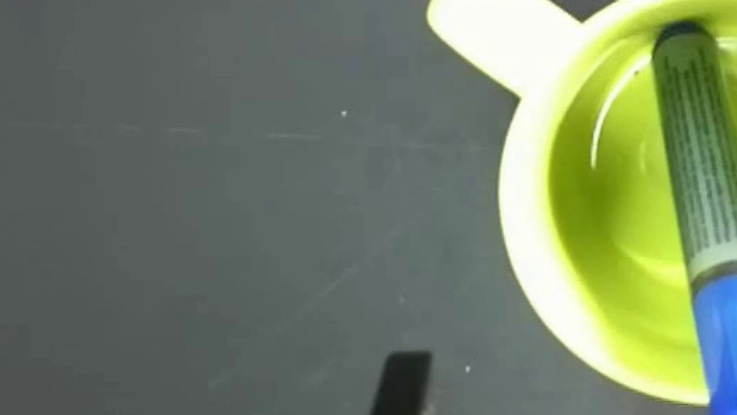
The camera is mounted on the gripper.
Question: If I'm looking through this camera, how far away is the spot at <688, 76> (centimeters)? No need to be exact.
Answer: 25 centimeters

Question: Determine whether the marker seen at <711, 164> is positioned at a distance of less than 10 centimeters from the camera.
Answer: No

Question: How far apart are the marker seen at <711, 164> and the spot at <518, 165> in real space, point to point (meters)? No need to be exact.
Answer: 0.05 meters

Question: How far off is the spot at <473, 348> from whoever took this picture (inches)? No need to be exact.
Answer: 13 inches

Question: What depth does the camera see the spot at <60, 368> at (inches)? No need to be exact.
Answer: 15 inches

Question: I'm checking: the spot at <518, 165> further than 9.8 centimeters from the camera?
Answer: Yes

